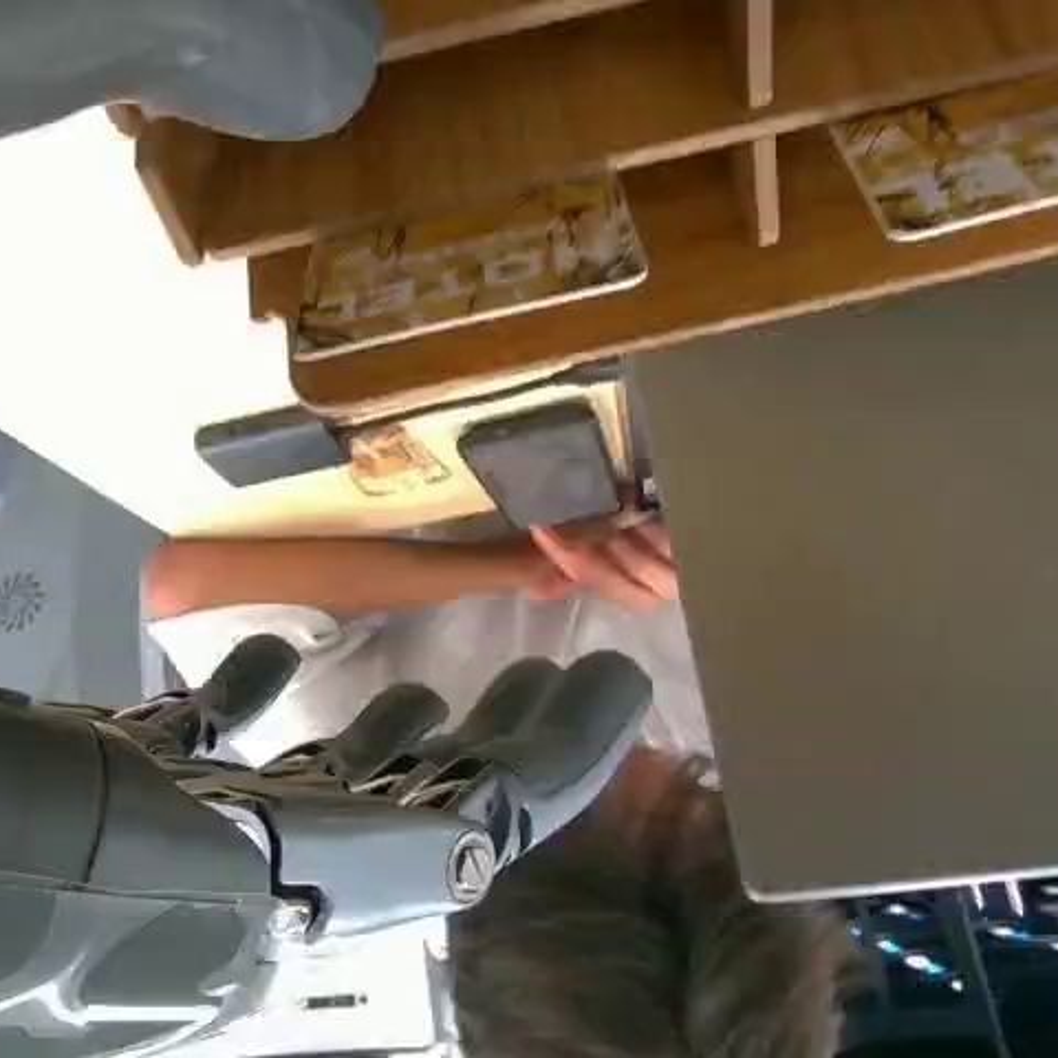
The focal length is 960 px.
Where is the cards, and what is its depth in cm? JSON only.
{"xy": [474, 263], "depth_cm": 14.7}
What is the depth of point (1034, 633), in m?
0.27
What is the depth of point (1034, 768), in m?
0.26
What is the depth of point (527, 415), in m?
0.49
